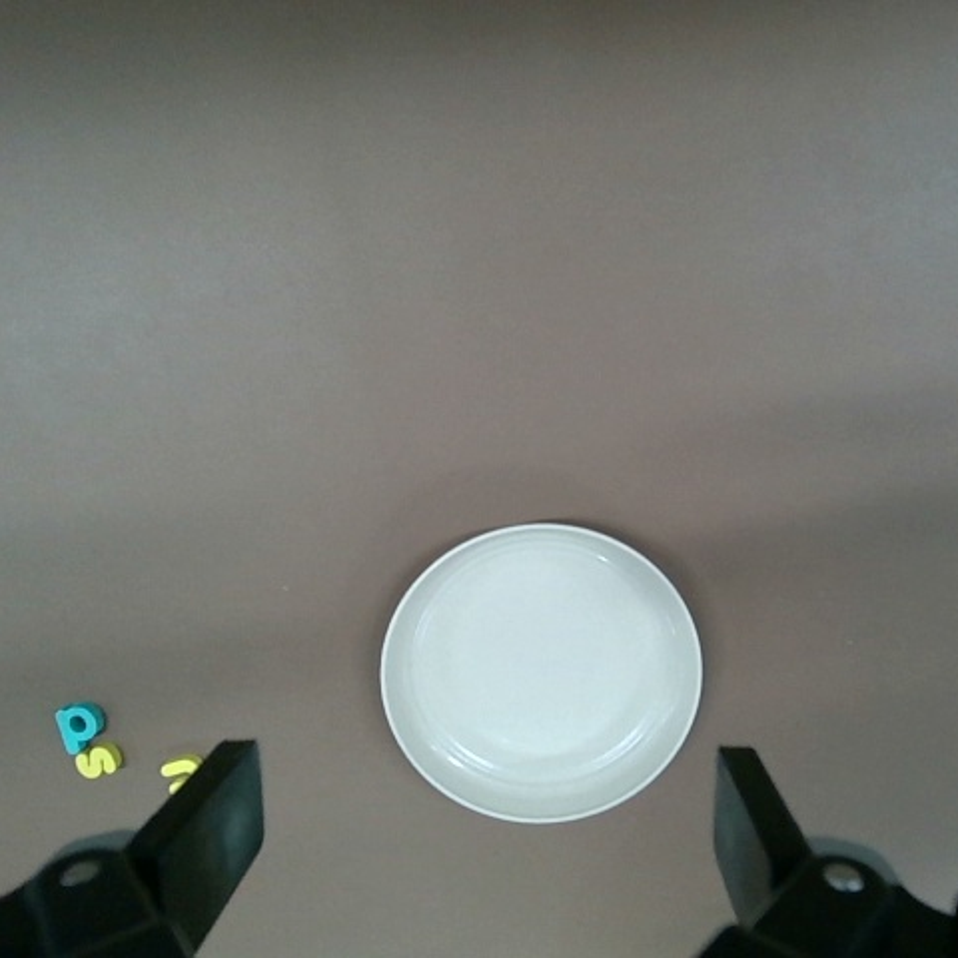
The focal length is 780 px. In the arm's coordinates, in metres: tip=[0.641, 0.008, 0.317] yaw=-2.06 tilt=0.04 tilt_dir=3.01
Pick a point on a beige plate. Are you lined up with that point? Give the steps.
Beige plate: at (541, 669)
Where the gripper would land: (515, 499)
Error right in the picture ≈ 0.015 m
Error up in the picture ≈ -0.112 m
Picture right, in the arm's axes = (cos(yaw), sin(yaw)) = (cos(-2.06), sin(-2.06)) = (-0.470, -0.883)
Picture up, in the arm's axes = (-sin(yaw), cos(yaw)) = (0.883, -0.470)
Move = error right × picture right + error up × picture up = 0.015 × (-0.470, -0.883) + (-0.112) × (0.883, -0.470) = (-0.106, 0.039) m
New position = tip + move = (0.641, 0.008) + (-0.106, 0.039) = (0.535, 0.047) m
Distance to move = √((-0.106)² + 0.039²) = 0.113 m
Lined up (within 0.02 m)? 0.113 ≥ 0.02, so no
